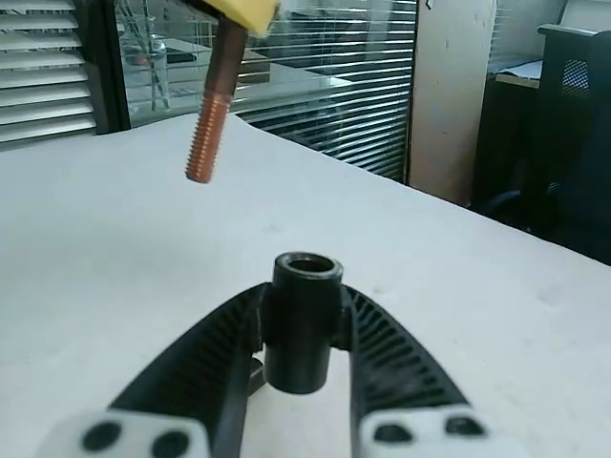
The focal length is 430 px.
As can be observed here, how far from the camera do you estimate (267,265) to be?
1.233ft

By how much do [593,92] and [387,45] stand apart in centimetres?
88.3

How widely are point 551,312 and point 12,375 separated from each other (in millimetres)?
388

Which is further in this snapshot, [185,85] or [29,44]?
[185,85]

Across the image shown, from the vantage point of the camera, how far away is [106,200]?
460 mm

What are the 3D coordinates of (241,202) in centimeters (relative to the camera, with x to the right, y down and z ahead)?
(-8.2, -3.0, 47.8)

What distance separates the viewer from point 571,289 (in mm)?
383

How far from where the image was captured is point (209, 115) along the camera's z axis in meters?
0.140

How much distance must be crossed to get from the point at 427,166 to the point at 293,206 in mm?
1208

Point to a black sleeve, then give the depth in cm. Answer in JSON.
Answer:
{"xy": [303, 319], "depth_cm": 12.1}

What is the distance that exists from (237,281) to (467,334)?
18.4 cm

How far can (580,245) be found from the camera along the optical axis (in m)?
0.530

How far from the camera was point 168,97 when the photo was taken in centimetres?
85.7

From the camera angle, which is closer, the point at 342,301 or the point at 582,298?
the point at 342,301

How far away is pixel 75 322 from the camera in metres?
0.301

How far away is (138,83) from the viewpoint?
2.640 ft

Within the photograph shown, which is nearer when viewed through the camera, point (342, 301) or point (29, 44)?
point (342, 301)

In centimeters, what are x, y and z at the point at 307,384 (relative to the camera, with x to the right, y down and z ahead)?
(-0.2, 4.6, 12.9)
